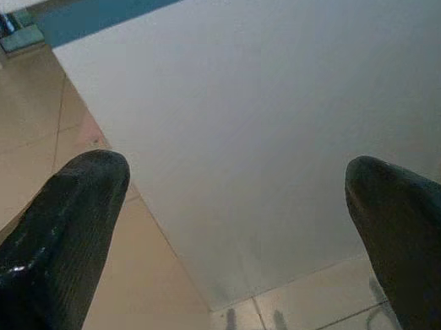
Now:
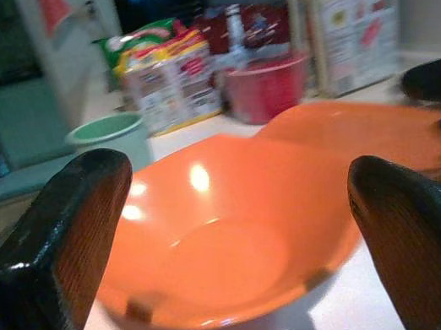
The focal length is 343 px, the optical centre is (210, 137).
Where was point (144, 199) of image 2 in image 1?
out of view
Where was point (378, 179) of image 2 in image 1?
on the gripper
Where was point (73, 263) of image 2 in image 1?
on the gripper
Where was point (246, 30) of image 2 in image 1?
out of view
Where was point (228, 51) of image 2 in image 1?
out of view
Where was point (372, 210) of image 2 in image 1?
on the gripper
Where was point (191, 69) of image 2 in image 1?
out of view
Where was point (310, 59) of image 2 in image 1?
out of view
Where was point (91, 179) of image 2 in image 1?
on the gripper
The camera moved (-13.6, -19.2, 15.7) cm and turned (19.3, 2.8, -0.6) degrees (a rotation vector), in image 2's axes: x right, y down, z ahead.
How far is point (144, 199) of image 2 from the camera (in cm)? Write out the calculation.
Match in image 1: out of view, so can't triangulate
Depth by eye ≈ 27.3 cm
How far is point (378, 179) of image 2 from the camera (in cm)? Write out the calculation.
Match in image 1: it moves with the camera, so can't triangulate
Depth by eye ≈ 8.3 cm
